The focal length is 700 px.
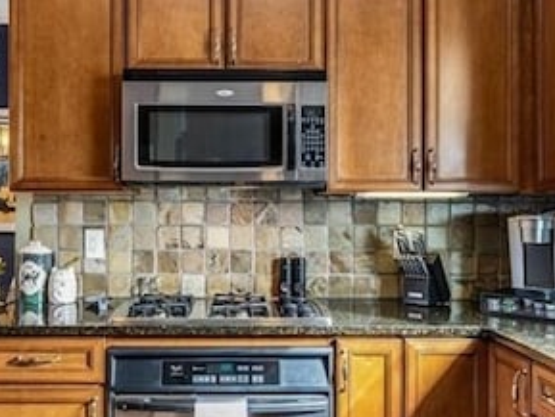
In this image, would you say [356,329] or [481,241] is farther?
[481,241]

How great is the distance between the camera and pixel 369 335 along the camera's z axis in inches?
91.4

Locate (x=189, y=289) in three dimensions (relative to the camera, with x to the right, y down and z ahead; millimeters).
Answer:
(-371, 336, 2907)

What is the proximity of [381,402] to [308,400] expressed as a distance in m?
0.25

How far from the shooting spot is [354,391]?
2325mm

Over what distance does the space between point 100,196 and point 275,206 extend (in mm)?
729

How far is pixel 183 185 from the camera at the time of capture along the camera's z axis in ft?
9.09

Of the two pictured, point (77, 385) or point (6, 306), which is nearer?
point (77, 385)

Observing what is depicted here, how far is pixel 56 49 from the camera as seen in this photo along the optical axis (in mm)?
2605

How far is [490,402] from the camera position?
2.30 m

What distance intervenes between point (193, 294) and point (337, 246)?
0.63 m

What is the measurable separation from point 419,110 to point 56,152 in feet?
4.51

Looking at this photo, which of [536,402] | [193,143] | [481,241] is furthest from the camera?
[481,241]

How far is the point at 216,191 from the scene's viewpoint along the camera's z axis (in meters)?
2.93

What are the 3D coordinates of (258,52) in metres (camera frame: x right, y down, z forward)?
(-0.08, -0.58, 2.65)

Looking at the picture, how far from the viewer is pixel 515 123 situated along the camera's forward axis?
8.89 feet

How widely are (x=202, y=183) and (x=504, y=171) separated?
1.13m

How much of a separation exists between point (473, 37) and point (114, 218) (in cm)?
158

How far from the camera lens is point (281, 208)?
2.95 m

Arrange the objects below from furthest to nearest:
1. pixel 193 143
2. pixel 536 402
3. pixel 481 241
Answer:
pixel 481 241, pixel 193 143, pixel 536 402

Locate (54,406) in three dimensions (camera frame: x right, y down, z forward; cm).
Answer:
(-73, 65, 226)

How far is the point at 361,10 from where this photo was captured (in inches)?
106
